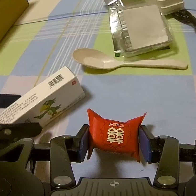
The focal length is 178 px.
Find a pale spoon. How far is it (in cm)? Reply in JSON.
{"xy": [114, 62], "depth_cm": 24.9}
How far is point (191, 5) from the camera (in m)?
0.321
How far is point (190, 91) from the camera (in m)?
0.205
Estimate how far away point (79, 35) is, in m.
0.313
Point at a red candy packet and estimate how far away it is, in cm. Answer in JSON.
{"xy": [114, 133], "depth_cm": 13.5}
